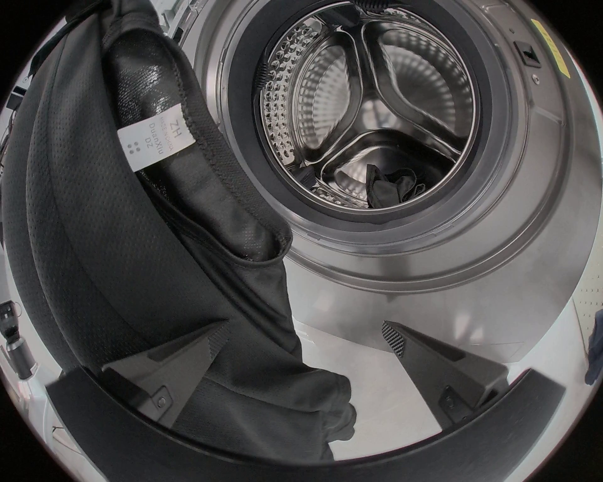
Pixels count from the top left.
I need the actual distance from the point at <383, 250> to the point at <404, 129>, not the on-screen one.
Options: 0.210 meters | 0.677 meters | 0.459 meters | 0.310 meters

0.310 meters

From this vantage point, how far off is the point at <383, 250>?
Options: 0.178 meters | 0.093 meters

0.178 meters

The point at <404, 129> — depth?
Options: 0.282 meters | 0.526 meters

0.282 meters

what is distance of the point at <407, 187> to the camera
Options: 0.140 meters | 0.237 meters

0.237 meters

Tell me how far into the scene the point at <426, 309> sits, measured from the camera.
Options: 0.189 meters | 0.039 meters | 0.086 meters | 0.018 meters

0.189 meters

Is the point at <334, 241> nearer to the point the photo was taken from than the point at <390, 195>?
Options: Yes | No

Yes

